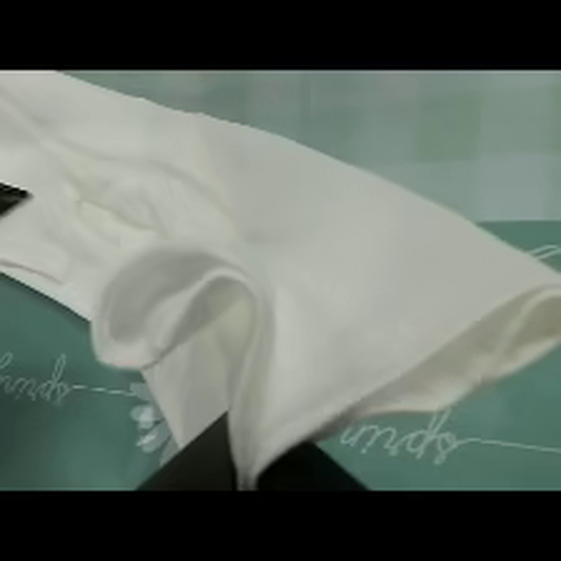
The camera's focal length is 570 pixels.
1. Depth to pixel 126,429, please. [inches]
17.8
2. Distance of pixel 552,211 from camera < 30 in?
Yes.
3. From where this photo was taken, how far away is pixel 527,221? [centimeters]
34.2
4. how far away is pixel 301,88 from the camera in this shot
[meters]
0.399
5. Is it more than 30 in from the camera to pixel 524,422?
No.
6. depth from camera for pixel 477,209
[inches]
13.9
